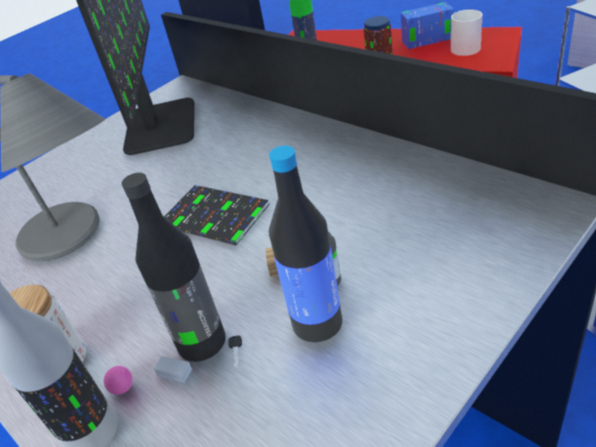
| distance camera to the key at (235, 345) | 0.84 meters |
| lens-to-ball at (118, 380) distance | 0.78 meters |
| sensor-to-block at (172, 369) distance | 0.80 meters |
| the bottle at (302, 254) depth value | 0.71 meters |
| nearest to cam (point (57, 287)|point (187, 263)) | Point (187, 263) |
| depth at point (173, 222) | 1.08 meters |
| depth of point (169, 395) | 0.79 meters |
